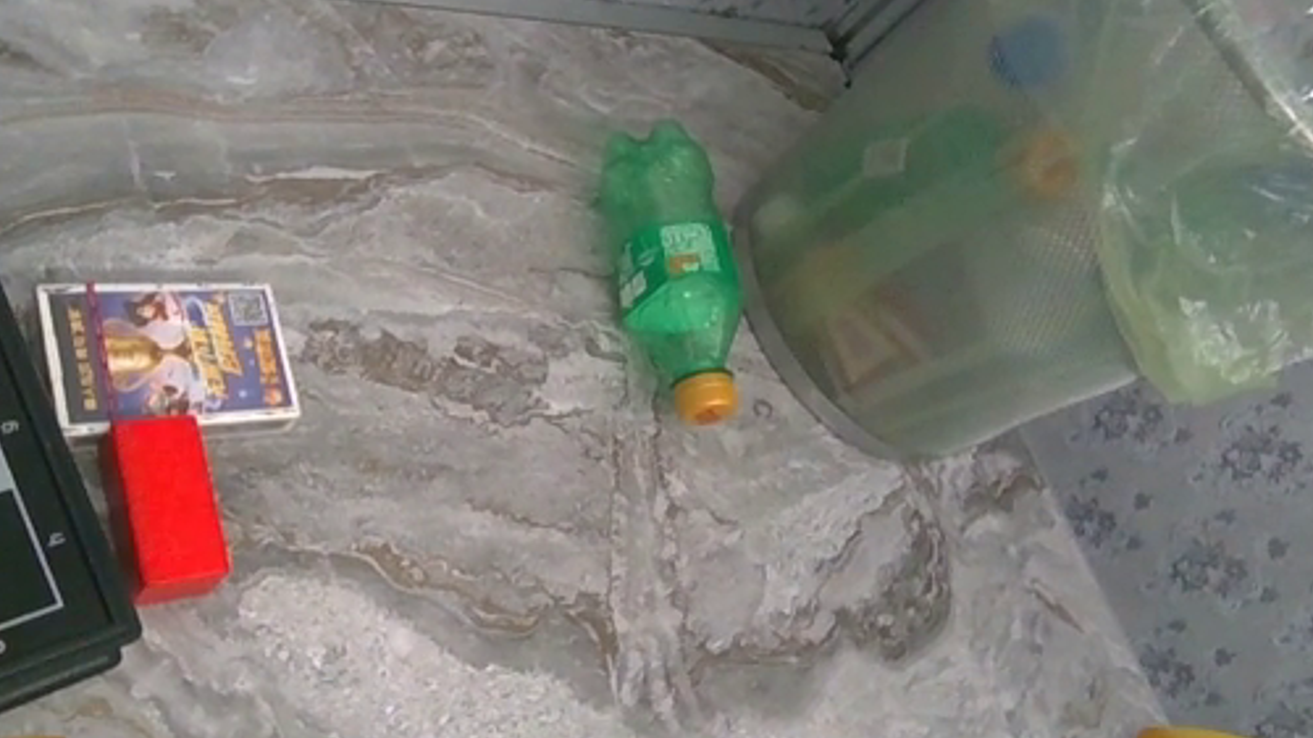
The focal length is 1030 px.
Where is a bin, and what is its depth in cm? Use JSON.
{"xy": [965, 300], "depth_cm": 49.7}
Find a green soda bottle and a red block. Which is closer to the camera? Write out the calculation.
Green soda bottle: at (670, 274), depth ~ 50.6 cm
Red block: at (166, 502), depth ~ 35.2 cm
Depths: 35.2 < 50.6
Closer: red block
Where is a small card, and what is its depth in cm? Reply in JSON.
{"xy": [166, 350], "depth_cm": 38.7}
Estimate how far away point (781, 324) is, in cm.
58.3
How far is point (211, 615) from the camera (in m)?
0.374
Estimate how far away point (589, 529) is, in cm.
48.0
